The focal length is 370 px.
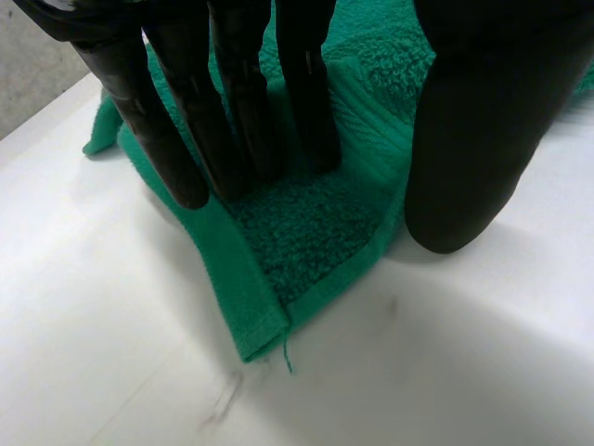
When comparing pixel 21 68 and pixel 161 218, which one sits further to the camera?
pixel 21 68

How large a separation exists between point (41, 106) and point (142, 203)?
0.380 m

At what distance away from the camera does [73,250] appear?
25.5 centimetres

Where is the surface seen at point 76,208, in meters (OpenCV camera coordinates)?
(-0.174, -0.014, 0.285)

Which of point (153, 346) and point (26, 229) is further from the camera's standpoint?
point (26, 229)

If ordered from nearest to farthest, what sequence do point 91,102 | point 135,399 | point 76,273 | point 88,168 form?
point 135,399
point 76,273
point 88,168
point 91,102

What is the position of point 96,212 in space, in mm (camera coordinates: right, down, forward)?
(-152, -10, 274)

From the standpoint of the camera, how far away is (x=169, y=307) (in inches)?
8.28

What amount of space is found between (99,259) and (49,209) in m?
0.094

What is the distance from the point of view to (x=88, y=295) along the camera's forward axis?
0.227 metres

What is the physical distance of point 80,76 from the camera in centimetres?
52.9

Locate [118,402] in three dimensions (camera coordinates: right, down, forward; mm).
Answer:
(-91, 89, 183)

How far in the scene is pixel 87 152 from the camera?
32.9 cm

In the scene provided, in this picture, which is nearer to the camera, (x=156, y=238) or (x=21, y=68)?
(x=156, y=238)

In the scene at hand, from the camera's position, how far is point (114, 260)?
24.0cm

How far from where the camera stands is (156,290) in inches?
8.62

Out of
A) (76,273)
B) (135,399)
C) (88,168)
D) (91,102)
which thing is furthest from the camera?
(91,102)

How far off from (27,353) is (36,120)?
36.8 cm

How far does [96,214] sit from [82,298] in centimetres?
7.4

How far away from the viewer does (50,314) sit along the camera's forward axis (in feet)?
0.737

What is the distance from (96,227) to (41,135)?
9.31 inches

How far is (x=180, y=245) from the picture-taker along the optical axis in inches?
9.29

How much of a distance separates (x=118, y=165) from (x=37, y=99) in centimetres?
31.9
